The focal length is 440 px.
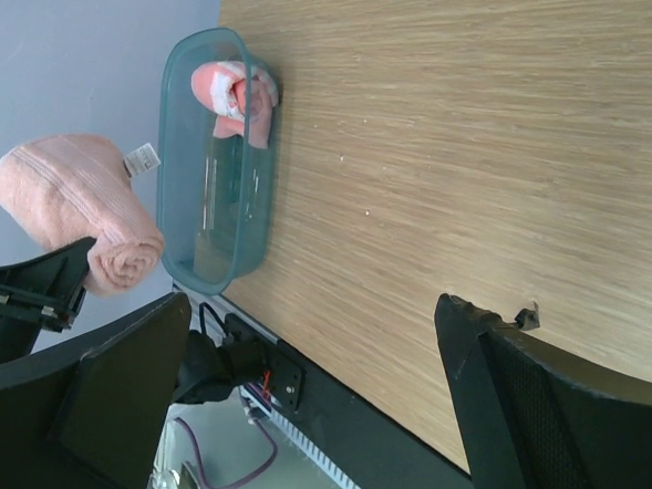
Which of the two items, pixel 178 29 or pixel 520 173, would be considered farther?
pixel 178 29

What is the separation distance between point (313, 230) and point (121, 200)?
23.0 cm

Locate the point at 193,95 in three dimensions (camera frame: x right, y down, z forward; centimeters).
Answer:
(-21.6, -24.1, 69.8)

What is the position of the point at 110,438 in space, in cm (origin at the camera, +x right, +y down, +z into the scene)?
(-4.7, 4.2, 9.2)

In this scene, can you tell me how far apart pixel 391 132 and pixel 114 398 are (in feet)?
1.368

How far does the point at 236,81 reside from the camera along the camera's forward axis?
555 mm

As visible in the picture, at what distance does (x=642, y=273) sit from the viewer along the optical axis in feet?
1.015

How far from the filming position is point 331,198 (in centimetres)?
53.3

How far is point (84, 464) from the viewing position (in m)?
0.082

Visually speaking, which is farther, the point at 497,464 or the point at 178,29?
the point at 178,29

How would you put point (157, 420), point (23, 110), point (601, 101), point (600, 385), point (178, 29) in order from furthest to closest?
point (178, 29)
point (23, 110)
point (601, 101)
point (157, 420)
point (600, 385)

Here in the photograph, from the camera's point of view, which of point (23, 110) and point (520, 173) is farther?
point (23, 110)

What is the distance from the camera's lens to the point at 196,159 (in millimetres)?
743

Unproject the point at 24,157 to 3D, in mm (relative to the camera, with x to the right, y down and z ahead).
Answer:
(-317, -91, 446)

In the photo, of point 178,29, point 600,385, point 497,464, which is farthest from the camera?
point 178,29

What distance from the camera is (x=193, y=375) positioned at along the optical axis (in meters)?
0.536

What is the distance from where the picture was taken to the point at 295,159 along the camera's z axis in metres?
0.580

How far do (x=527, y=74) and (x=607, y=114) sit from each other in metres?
0.072

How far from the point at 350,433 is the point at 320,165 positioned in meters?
0.332

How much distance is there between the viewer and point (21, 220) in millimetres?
437

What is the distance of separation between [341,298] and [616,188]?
0.305 metres

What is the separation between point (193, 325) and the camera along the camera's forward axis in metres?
0.812

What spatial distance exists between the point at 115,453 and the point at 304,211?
0.484 metres
